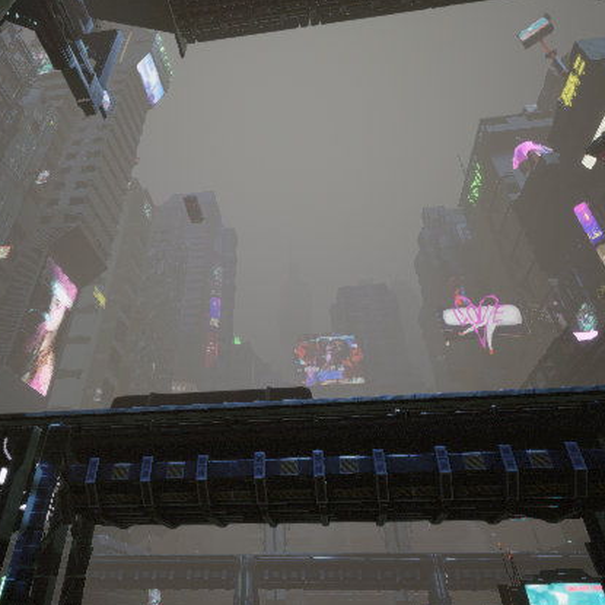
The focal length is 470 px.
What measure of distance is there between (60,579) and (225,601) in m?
52.7

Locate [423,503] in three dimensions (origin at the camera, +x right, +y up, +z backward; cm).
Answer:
(257, -432, -1134)

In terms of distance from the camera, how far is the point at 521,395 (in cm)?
1122

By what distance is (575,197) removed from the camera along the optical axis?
5720 centimetres

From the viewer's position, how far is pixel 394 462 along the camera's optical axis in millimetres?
11136

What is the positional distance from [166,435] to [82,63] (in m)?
15.5

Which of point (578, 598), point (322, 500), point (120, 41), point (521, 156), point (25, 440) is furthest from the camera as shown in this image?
point (521, 156)

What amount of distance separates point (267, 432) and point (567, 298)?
193 feet

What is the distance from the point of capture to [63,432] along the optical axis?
1190cm

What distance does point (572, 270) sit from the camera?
184 ft

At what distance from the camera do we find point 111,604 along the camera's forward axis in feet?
140

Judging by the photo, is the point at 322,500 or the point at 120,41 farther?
the point at 120,41

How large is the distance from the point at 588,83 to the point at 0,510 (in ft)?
202

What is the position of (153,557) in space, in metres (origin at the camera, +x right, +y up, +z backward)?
(-12.12, -19.94, -39.24)

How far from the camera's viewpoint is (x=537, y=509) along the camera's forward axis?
38.1ft

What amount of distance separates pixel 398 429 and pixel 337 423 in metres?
1.36

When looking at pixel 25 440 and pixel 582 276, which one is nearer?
pixel 25 440

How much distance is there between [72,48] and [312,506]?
60.5 ft

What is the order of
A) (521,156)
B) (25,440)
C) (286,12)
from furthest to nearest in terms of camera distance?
(521,156) > (286,12) > (25,440)

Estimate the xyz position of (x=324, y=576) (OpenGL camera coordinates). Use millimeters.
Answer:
(1226, -19179, -36713)

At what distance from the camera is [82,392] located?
75.6 meters

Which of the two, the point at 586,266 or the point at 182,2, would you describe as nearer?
the point at 182,2

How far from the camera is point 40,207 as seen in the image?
55.3 m
